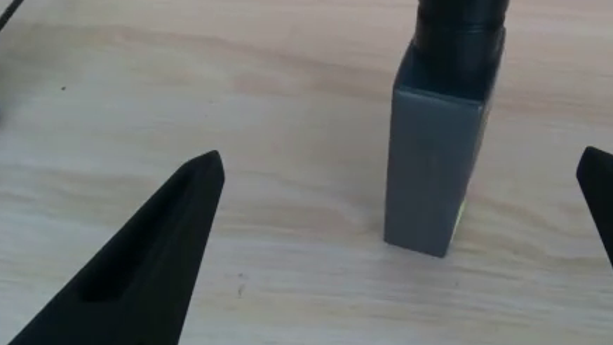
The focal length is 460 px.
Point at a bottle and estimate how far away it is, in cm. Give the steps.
Pixel: (445, 128)
Edge pixels: (395, 80), (490, 101)
Apparent size = sqrt((490 - 395)^2 + (101 - 80)^2) = 97 px
Actual size ≈ 3.3 cm
Distance from the camera = focal length * actual size / apparent size = 460 * 3.3 / 97 = 15.6 cm
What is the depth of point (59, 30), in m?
0.339
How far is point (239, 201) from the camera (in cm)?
23.8
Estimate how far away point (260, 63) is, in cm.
31.3
